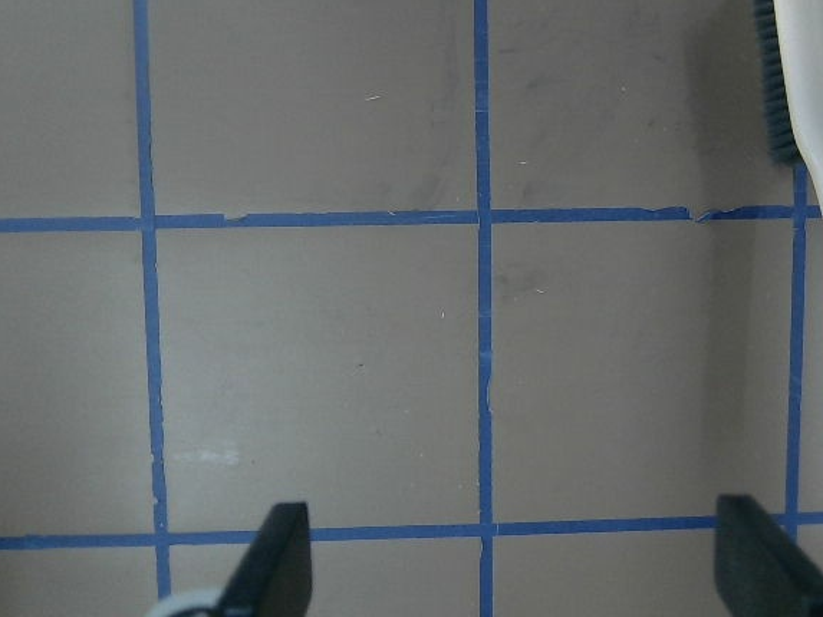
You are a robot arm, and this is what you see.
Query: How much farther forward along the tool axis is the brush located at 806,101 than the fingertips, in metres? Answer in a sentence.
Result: The remaining forward travel before the fingers are even with the brush located at 806,101 is 0.299 metres.
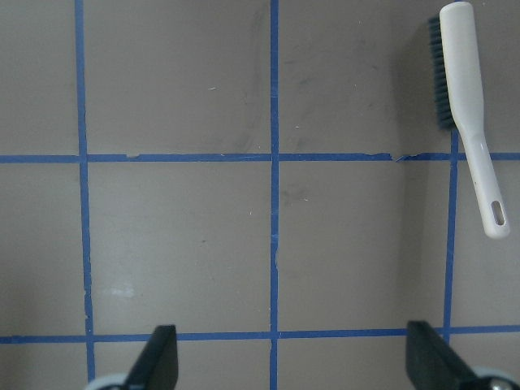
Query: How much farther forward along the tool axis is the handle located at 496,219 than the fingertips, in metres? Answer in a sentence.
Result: The remaining forward travel before the fingers are even with the handle located at 496,219 is 0.265 metres.
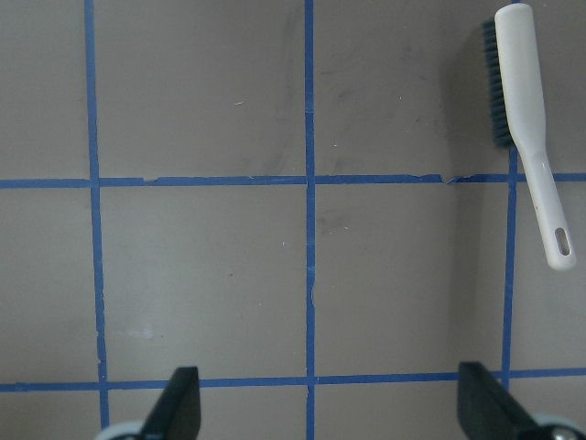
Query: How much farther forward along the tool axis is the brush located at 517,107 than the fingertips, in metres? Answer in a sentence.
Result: The remaining forward travel before the fingers are even with the brush located at 517,107 is 0.296 metres.
